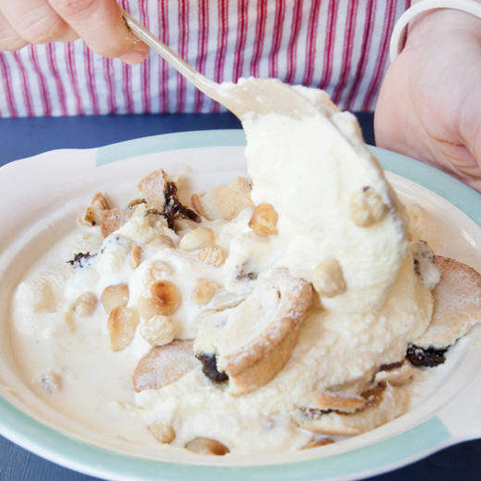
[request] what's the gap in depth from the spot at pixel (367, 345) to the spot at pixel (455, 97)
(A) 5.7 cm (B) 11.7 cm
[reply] (B)
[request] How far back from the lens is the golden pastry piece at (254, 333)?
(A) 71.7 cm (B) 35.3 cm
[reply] (B)
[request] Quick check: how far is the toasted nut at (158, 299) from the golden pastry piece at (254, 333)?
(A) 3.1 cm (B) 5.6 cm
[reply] (B)
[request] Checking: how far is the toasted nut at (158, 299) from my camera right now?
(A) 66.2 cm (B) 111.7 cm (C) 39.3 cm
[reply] (C)
